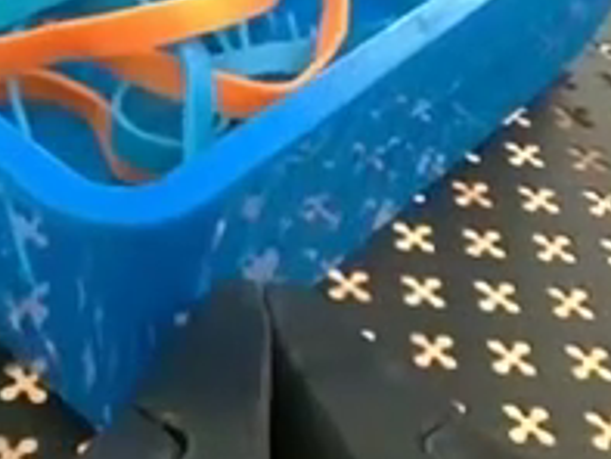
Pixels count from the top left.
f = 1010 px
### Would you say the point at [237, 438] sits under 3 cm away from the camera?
Nope.

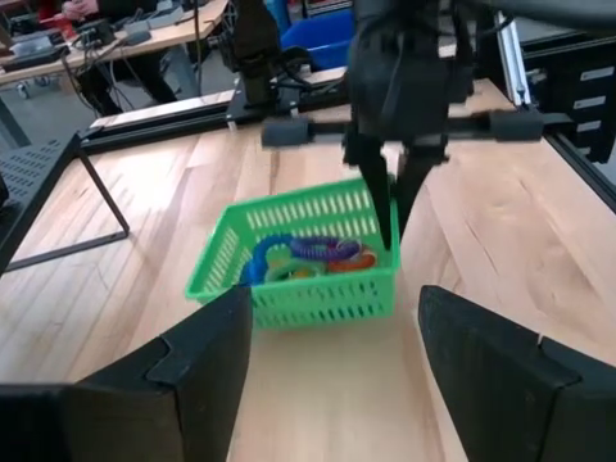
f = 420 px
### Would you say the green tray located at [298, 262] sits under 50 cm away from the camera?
Yep.

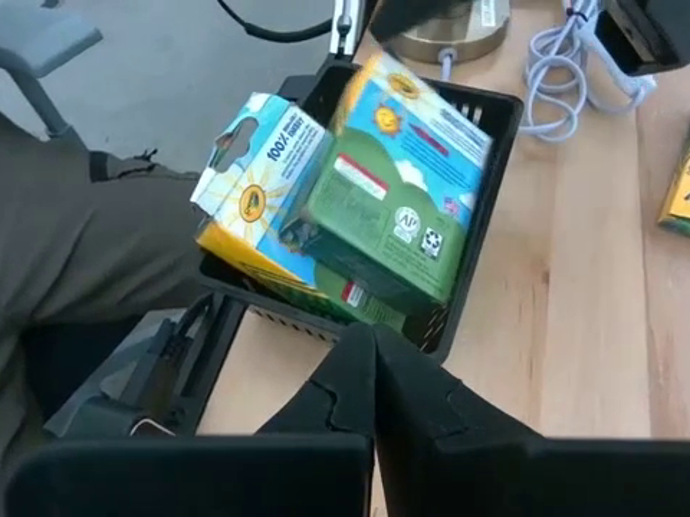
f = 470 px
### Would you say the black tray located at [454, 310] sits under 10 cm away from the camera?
Nope.

